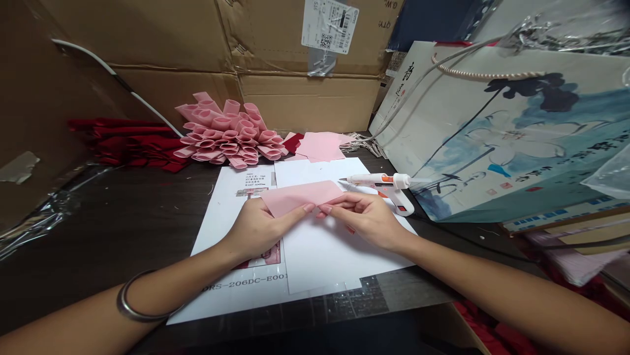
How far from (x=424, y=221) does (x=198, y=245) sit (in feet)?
1.174

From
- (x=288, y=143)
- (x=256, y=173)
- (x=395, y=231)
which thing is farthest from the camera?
(x=288, y=143)

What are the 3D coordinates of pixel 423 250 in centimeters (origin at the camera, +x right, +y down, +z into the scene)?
(12.2, 10.8, 17.7)

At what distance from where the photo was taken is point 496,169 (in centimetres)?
18.8

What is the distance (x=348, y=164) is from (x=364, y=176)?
11.2 cm

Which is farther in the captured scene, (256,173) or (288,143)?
(288,143)

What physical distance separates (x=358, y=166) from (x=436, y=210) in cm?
18.6

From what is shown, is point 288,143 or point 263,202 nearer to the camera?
point 263,202

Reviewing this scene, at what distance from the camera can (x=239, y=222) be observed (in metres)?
0.180

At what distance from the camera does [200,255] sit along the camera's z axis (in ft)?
0.533

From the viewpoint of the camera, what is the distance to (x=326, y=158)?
0.381 meters

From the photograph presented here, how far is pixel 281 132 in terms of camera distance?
420 mm

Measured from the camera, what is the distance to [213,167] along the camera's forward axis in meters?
0.337

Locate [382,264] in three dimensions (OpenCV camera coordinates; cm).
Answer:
(9.3, 15.7, 21.5)

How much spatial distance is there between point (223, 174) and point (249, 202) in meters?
0.182

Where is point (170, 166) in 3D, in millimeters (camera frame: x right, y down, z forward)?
(-296, -33, 324)

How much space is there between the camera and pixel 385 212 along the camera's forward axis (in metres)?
0.195

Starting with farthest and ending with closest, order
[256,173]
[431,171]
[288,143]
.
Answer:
[288,143] → [256,173] → [431,171]

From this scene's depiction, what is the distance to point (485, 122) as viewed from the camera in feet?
0.651

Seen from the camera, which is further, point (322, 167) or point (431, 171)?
point (322, 167)

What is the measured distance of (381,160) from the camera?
408 millimetres

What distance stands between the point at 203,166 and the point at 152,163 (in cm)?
9.5

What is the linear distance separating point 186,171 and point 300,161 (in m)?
0.240
